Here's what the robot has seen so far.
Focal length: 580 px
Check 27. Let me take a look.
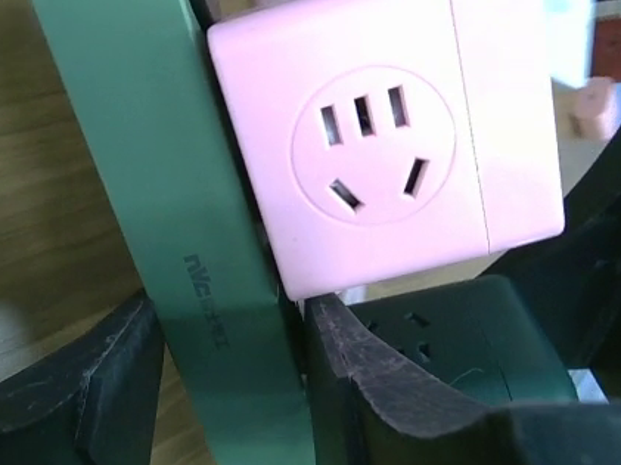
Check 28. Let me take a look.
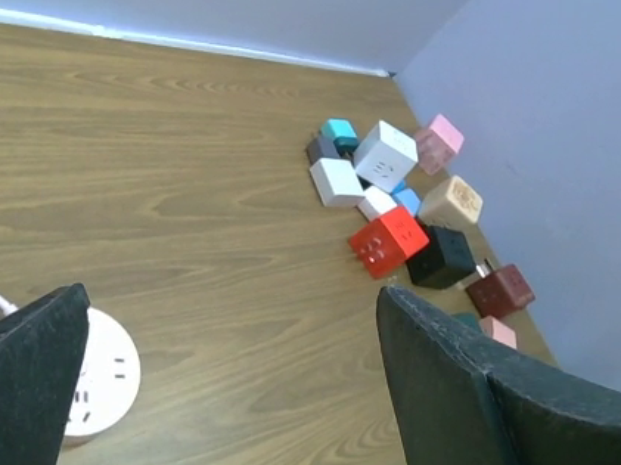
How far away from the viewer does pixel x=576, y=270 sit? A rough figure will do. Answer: about 86 cm
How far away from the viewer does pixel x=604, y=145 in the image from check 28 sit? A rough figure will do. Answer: about 82 cm
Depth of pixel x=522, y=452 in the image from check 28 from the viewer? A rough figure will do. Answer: about 8 cm
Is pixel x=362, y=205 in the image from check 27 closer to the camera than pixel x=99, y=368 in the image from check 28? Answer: yep
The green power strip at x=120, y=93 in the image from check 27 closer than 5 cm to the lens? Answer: nope
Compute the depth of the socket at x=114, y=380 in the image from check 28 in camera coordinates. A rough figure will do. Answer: about 42 cm
